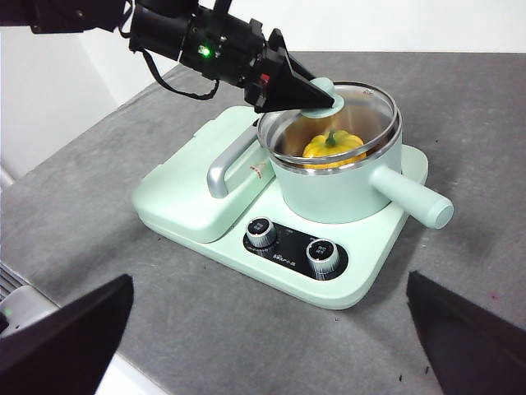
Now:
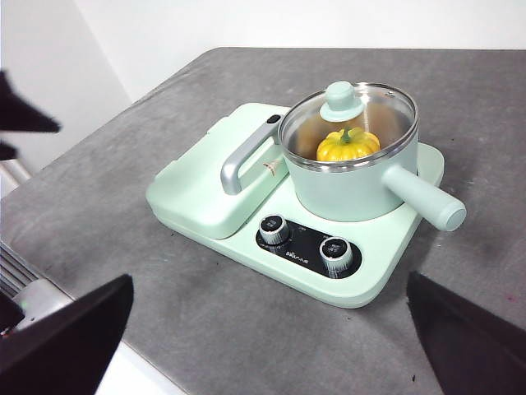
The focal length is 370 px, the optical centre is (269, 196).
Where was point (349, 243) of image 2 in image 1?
[336, 245]
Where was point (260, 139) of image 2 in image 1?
[247, 142]
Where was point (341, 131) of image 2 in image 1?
[326, 134]
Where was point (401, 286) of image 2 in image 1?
[387, 287]
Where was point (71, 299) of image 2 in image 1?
[56, 306]
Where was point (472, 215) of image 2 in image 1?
[456, 215]
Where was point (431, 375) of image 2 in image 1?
[417, 374]
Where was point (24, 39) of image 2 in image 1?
[7, 43]
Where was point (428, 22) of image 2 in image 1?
[411, 26]
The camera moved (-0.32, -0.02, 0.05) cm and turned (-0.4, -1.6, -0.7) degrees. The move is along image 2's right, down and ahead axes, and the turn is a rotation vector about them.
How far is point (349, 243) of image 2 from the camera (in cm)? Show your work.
Match in image 1: (336, 245)
Lens distortion: small
Without the rotation = (336, 245) rotated by (0.4, 1.6, 0.7) degrees = (346, 244)
Parallax in x = 346 - 349 = -3 px, too small to triangulate
Depth ~ 40.3 cm
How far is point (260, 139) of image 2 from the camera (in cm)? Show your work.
Match in image 1: (247, 142)
Lens distortion: small
Without the rotation = (247, 142) rotated by (0.4, 1.6, 0.7) degrees = (258, 139)
Parallax in x = 258 - 260 = -2 px, too small to triangulate
Depth ~ 47.9 cm
